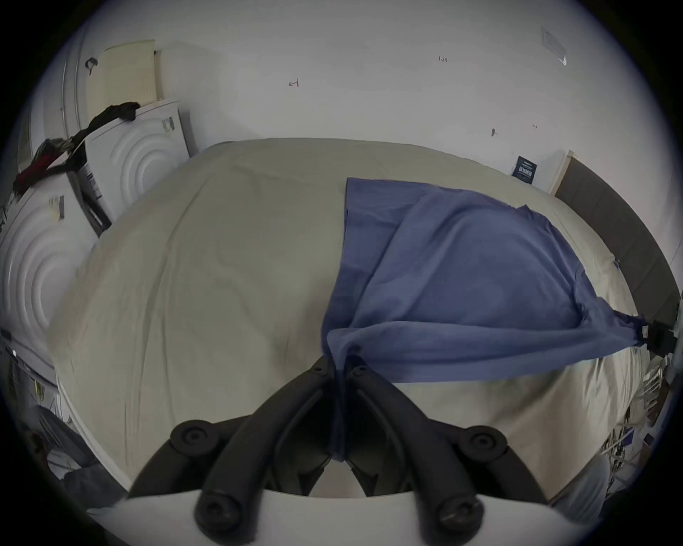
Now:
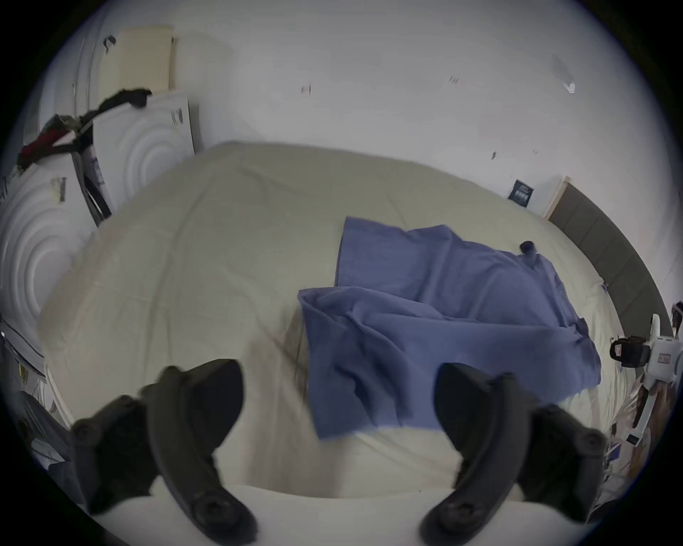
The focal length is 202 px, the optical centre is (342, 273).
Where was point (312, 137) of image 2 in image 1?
[305, 130]
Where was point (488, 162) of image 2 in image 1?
[487, 140]
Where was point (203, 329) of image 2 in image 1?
[196, 326]
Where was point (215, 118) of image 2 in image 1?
[206, 121]
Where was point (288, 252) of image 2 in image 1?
[280, 242]
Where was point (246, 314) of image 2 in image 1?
[238, 308]
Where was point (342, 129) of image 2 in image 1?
[335, 118]
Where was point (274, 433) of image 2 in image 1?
hidden
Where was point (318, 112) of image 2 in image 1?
[308, 104]
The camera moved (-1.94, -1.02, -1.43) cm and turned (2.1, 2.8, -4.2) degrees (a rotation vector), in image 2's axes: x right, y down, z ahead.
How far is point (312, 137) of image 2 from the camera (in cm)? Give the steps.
In image 1: (305, 130)
Lens distortion: too large to triangulate
Depth by eye ≈ 81.9 cm
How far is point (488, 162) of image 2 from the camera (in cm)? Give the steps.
In image 1: (487, 140)
Lens distortion: too large to triangulate
Depth by eye ≈ 77.2 cm
